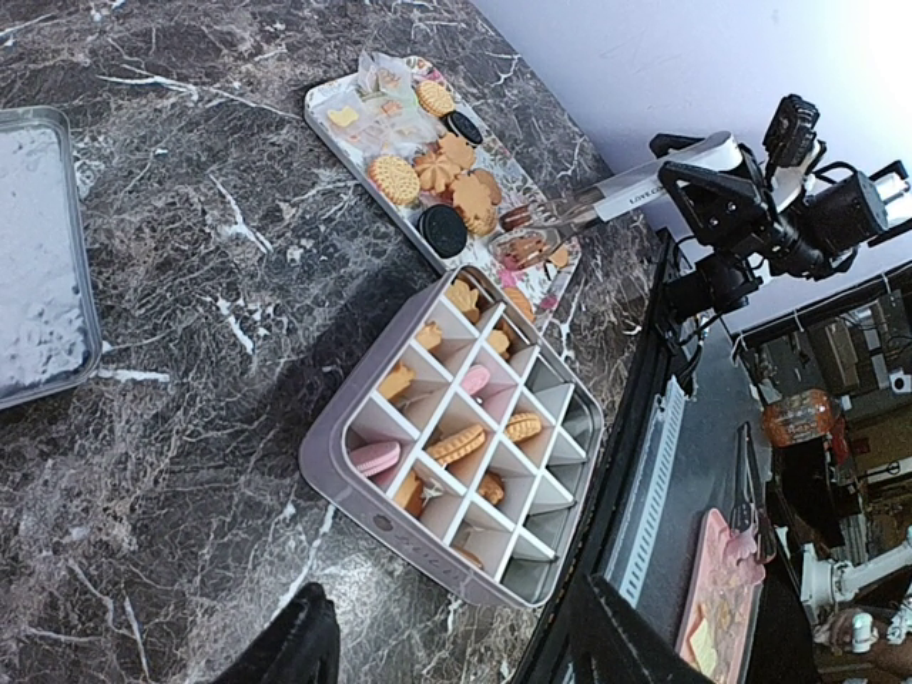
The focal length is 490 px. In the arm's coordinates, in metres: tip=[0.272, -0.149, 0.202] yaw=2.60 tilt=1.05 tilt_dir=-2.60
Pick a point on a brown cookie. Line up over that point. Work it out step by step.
Brown cookie: pixel (515, 218)
Spot straight below the gripper: (228, 569)
Gap right in the image: about 0.210 m
Gap up in the image: about 0.316 m
Image right, in the arm's axes = (cos(yaw), sin(yaw)) = (cos(2.60), sin(2.60)) = (-0.857, 0.516)
Image up, in the arm's axes = (-sin(yaw), cos(yaw)) = (-0.516, -0.857)
Move = gap right * image right + gap up * image up = 0.210 * (-0.857, 0.516) + 0.316 * (-0.516, -0.857) = (-0.343, -0.162) m
Goal = tip + move = (0.272, -0.149) + (-0.343, -0.162) = (-0.071, -0.311) m
Distance to move = sqrt((-0.343)^2 + (-0.162)^2) = 0.379 m
Lined up already (within 0.02 m)? 0.379 >= 0.02, so no
